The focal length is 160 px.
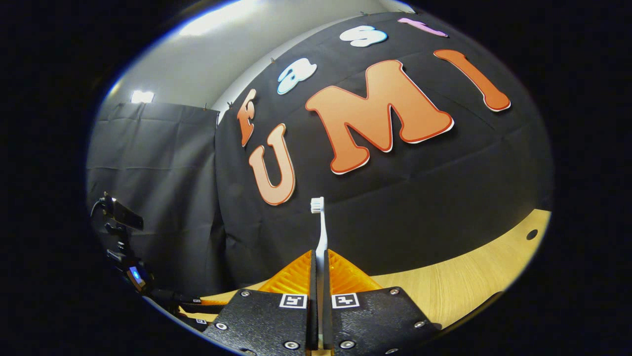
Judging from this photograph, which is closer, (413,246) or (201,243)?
(413,246)

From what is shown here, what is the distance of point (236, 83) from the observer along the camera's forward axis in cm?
141.2

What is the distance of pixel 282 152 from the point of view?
59.3cm

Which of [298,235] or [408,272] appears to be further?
[298,235]

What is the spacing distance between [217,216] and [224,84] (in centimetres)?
194.4

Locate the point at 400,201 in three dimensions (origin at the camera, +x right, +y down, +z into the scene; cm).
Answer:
(20.3, 5.3, 35.4)

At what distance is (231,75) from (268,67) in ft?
4.034

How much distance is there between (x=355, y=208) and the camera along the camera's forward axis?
43.1cm

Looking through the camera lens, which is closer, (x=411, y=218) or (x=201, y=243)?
(x=411, y=218)

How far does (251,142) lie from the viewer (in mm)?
749

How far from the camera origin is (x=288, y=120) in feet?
1.841

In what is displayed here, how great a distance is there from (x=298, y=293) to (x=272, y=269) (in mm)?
765

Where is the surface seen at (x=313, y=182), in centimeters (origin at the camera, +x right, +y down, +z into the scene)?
(-1.6, -0.1, 51.2)

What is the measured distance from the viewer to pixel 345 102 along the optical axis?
0.408m

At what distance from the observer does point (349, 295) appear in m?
0.064

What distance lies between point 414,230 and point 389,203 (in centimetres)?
10.7

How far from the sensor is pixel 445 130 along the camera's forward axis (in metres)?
0.262

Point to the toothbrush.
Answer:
(321, 228)
